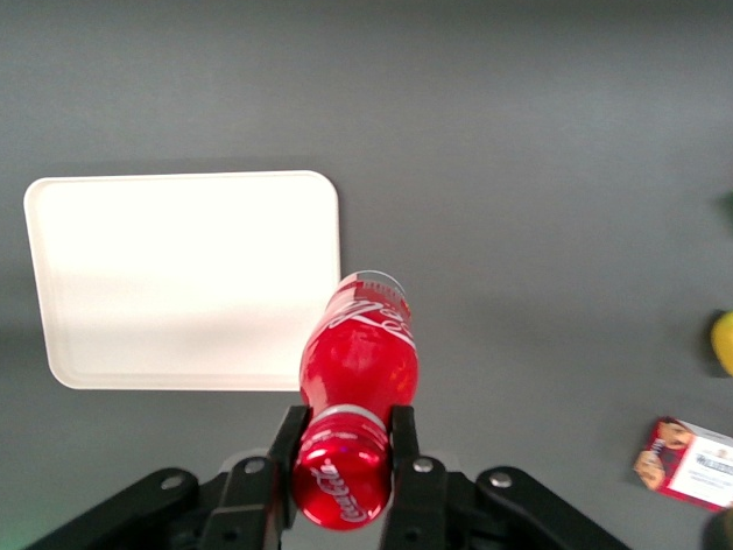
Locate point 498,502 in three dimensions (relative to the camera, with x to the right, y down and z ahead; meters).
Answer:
(0.028, 0.049, 0.094)

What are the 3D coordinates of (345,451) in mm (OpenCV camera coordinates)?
(-6, 50, 126)

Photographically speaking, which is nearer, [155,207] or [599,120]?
[599,120]

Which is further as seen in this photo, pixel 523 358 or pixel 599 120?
pixel 523 358

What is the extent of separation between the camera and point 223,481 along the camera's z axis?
10.7 cm

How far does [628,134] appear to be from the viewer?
49.6cm

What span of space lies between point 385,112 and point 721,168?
0.385 m

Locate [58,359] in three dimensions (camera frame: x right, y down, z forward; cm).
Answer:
(-39.8, 10.9, 58.1)

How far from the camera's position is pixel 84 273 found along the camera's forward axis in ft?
1.837

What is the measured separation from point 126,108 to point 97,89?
4.0 cm

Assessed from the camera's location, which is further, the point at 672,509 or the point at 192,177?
the point at 672,509

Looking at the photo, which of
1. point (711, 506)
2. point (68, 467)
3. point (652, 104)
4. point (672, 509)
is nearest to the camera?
point (652, 104)

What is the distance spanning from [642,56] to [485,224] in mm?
246

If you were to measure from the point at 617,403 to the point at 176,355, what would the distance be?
55.7cm

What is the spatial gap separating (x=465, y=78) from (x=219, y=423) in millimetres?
519

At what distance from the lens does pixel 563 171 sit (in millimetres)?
507

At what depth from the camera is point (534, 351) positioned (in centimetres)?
54.5

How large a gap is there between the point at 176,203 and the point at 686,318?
2.054 ft

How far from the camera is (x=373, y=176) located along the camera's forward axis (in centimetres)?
52.0

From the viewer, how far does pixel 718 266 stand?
514 mm

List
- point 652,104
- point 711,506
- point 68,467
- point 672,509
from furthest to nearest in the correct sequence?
point 68,467, point 672,509, point 711,506, point 652,104

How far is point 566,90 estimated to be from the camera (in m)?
0.492

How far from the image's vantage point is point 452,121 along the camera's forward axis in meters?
0.505
